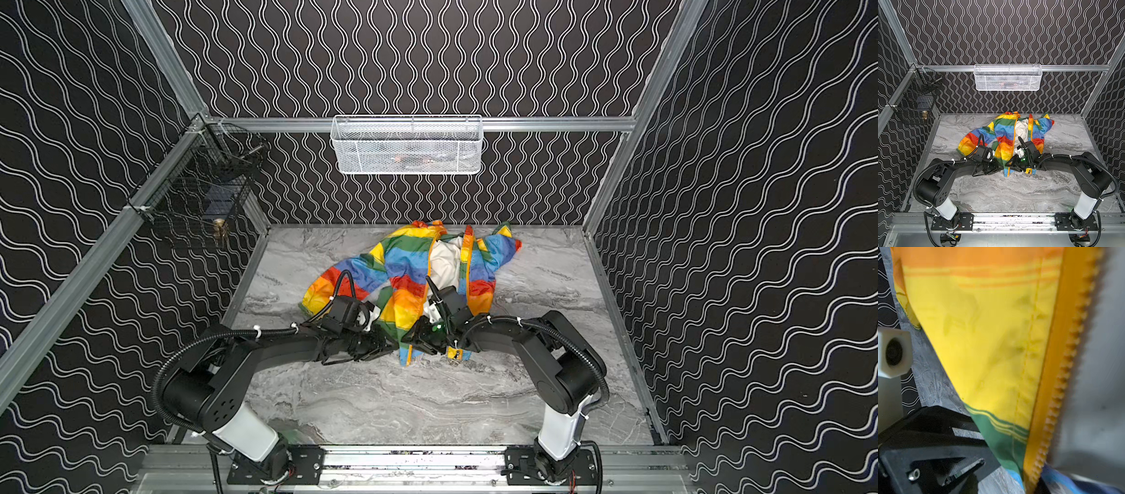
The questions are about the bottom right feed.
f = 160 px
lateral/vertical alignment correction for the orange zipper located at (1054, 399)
right by 2 cm and up by 5 cm
